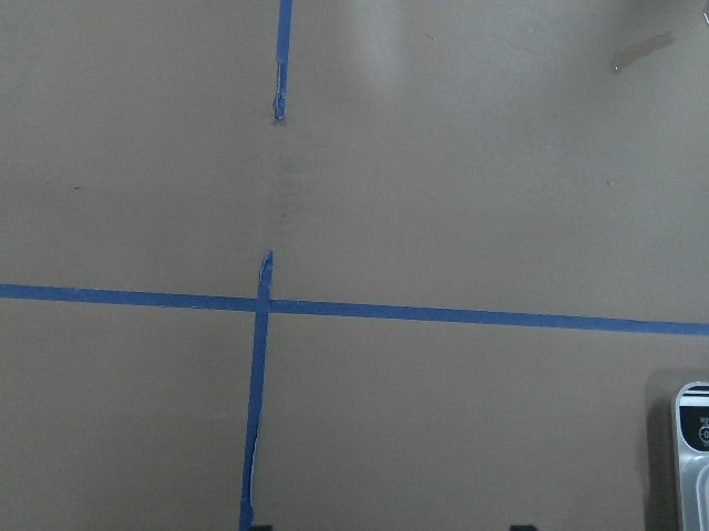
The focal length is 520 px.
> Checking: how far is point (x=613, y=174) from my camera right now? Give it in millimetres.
439
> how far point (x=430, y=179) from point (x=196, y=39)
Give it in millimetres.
220
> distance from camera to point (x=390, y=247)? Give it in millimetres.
405
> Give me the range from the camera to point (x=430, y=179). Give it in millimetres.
419
